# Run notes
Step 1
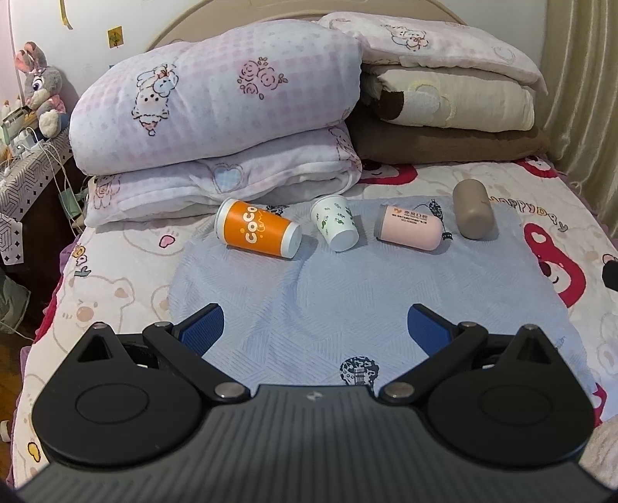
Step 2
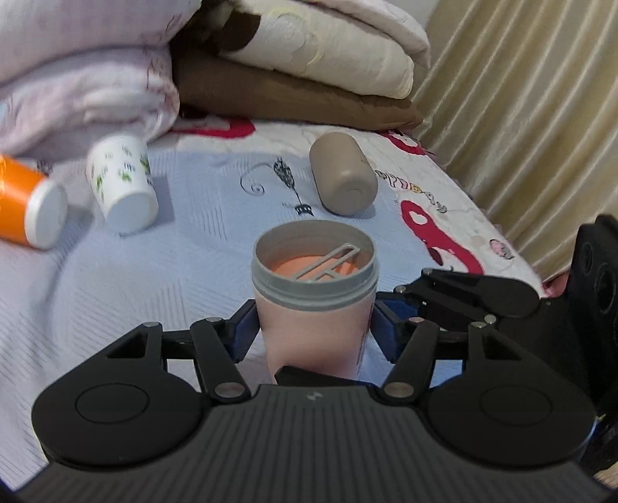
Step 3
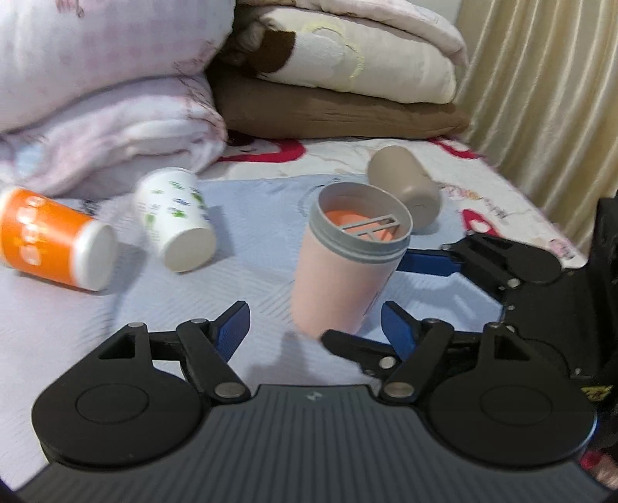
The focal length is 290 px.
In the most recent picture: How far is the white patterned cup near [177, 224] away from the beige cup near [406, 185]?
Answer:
Approx. 9.5 inches
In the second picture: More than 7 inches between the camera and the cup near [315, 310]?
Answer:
No
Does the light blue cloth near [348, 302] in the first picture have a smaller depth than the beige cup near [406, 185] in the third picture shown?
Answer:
No
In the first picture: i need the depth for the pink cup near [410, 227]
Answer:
Approx. 18.0 inches
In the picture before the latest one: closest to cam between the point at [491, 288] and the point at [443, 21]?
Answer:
The point at [491, 288]
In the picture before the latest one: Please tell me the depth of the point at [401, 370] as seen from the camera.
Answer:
Approx. 2.7 inches
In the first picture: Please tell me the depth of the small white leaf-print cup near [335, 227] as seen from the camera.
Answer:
Approx. 18.5 inches
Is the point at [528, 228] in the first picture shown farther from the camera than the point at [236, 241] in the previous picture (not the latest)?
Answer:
Yes
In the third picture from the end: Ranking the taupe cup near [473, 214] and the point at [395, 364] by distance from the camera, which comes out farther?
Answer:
The taupe cup near [473, 214]
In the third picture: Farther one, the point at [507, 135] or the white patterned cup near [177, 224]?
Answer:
The point at [507, 135]
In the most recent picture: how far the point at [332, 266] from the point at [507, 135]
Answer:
Approx. 44.8 inches
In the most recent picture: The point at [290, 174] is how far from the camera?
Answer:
Approx. 17.0 inches
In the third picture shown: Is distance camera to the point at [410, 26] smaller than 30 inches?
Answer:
Yes
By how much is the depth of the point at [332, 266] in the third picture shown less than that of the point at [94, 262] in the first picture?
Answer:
14.1 inches
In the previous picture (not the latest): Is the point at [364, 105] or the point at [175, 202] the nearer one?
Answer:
The point at [175, 202]
